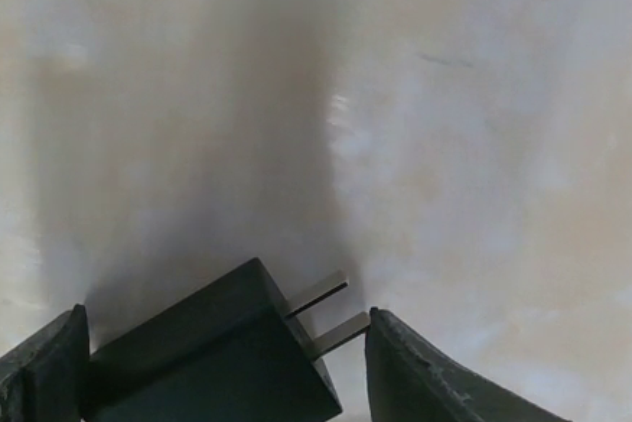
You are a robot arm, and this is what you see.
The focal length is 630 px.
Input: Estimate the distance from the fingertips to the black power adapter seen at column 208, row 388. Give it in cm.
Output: 2.0
